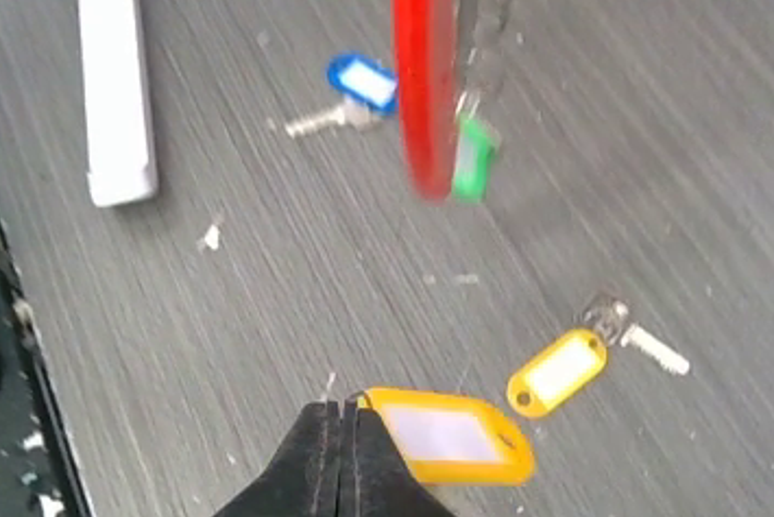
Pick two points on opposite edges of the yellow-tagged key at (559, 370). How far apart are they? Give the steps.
Real size ≈ 4.7 cm
Opposite edges: (515, 406), (599, 339)
Apparent size = √((599 − 515)² + (406 − 339)²) = 107 px
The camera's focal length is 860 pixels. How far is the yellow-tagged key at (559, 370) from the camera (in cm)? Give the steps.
Distance from the camera = focal length × real size ÷ apparent size = 860 × 4.7 ÷ 107 = 37.8 cm
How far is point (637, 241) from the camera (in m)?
0.390
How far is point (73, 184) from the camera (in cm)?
45.2
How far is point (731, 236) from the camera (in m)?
0.384
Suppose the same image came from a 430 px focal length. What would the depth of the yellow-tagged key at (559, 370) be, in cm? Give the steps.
Distance from the camera = focal length × real size ÷ apparent size = 430 × 4.7 ÷ 107 = 18.9 cm
